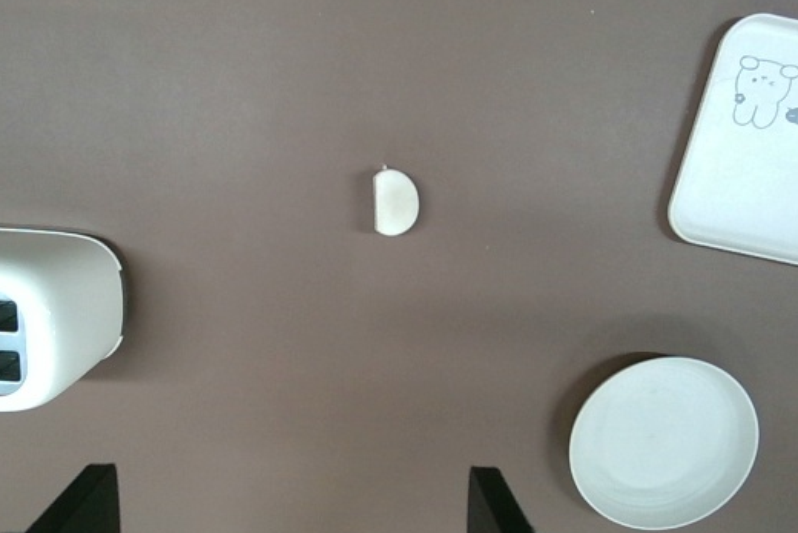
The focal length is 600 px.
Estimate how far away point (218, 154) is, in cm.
59.4
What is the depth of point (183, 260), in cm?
61.5
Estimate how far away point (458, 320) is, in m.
0.625
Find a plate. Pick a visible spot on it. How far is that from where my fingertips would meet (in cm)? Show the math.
Where the fingertips would meet: at (292, 502), depth ≈ 16.4 cm
Plate: at (665, 435), depth ≈ 64.2 cm
Ahead = object depth − fingertip depth = 64.2 − 16.4 = 47.8 cm
Right of the fingertips ≈ 37.5 cm
Down from the fingertips ≈ 11.0 cm
Total distance = √(ahead² + right² + down²) = √(47.8² + 37.5² + 11.0²) = 61.7 cm
